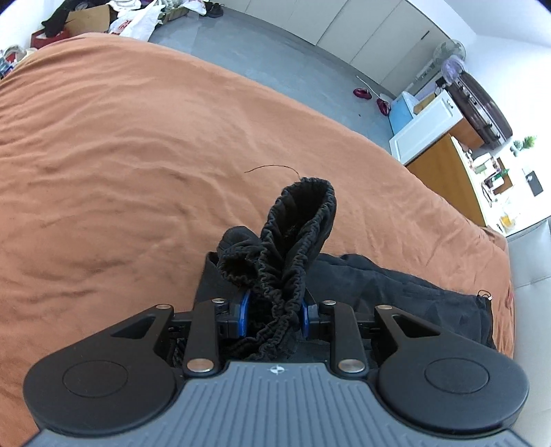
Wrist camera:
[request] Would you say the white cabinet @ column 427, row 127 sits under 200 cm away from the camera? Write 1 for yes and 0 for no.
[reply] 1
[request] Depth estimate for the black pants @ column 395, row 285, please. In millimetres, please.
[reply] 382 mm
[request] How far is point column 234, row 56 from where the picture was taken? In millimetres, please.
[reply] 1545 mm
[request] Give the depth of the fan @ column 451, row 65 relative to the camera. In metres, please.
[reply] 1.420 m
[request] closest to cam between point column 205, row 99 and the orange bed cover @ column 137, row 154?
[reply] the orange bed cover @ column 137, row 154
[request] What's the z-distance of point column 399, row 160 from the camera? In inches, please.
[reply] 65.6 in
